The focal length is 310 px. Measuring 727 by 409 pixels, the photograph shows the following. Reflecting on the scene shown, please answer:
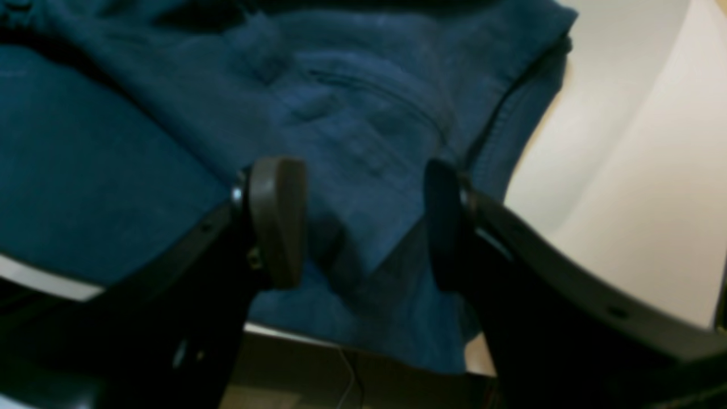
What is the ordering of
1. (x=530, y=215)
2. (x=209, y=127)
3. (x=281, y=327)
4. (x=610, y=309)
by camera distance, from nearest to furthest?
(x=610, y=309)
(x=209, y=127)
(x=281, y=327)
(x=530, y=215)

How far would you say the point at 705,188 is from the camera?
0.23 m

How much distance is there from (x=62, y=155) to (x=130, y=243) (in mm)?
48

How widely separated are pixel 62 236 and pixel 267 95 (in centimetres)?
10.8

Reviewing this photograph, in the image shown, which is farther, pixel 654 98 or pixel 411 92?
pixel 654 98

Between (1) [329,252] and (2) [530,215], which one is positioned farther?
(2) [530,215]

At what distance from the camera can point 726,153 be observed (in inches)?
9.23

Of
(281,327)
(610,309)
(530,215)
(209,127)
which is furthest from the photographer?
(530,215)

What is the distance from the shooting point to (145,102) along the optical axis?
4.87 inches

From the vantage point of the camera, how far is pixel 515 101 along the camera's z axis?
0.17 m

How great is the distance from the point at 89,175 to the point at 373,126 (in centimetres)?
12.8

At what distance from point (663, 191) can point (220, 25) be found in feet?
0.98

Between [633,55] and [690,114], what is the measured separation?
67 mm

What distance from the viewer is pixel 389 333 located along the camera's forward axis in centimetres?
16.2

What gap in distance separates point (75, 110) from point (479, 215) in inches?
6.78

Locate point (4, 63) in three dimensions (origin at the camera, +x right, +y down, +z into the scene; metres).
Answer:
(-0.157, -0.062, 0.132)

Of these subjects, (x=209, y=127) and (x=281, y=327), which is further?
(x=281, y=327)

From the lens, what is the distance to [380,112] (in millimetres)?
142

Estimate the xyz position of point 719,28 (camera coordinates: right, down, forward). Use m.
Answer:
(0.266, -0.133, 0.226)

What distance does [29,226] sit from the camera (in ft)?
0.43

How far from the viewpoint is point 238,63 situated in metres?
0.14

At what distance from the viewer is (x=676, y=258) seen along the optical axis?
0.23 metres

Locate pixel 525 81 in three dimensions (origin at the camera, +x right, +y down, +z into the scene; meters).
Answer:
(0.087, -0.067, 0.168)
